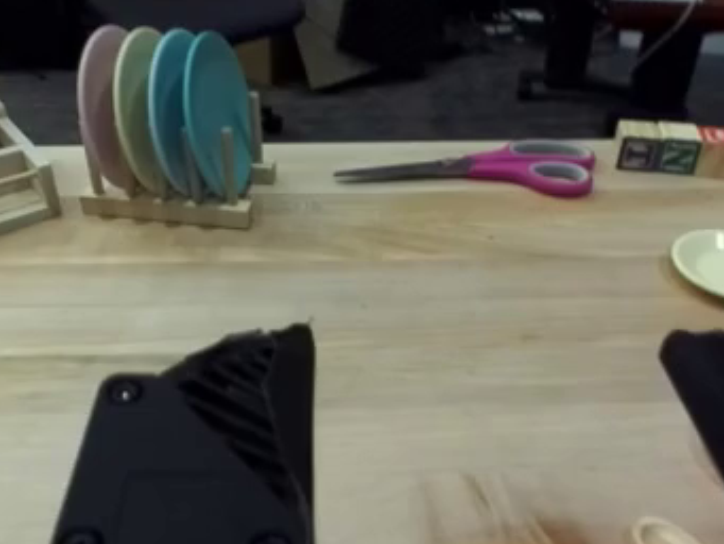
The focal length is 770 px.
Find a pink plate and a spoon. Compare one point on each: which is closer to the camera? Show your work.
Pink plate: at (107, 162), depth: about 52.8 cm
Spoon: at (659, 540), depth: about 34.3 cm
Compare the depths: 34.3 < 52.8
Closer to the camera: spoon
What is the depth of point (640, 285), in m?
0.495
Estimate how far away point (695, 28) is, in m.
1.358
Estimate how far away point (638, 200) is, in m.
0.581
